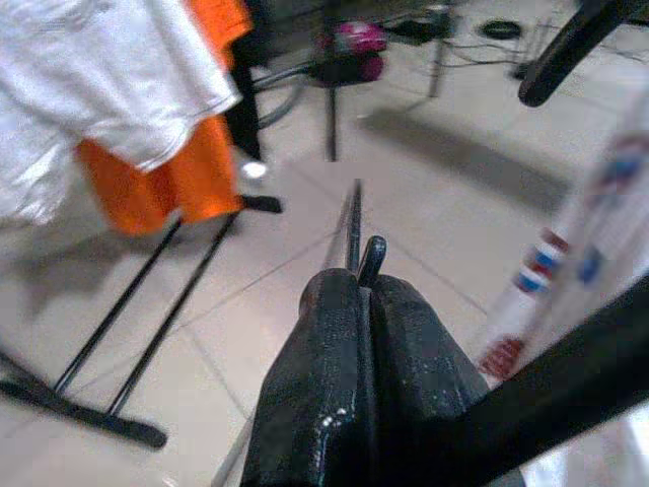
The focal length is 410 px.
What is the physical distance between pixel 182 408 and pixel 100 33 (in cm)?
66.1

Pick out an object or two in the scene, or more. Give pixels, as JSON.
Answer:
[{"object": "thin dark rod", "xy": [354, 225]}]

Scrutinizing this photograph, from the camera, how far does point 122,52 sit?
0.604 meters

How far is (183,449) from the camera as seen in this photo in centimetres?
75.7

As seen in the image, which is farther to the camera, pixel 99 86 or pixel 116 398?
pixel 116 398

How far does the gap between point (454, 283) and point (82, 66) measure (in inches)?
33.53

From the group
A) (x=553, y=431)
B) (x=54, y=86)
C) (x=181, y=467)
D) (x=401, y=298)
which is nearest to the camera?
(x=553, y=431)

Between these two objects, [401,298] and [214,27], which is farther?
[214,27]

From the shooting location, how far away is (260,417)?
0.062 meters

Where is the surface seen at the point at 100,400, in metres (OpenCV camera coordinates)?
(-0.451, 0.311, 0.810)

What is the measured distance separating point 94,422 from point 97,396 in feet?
0.181

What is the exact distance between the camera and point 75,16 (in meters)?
0.565

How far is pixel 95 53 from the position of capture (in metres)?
0.591

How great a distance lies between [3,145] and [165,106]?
0.783 ft

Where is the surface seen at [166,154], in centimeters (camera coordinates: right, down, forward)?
(-27.5, -15.0, 69.8)

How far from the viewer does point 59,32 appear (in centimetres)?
56.6

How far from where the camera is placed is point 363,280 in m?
0.093

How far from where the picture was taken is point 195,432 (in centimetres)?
77.6
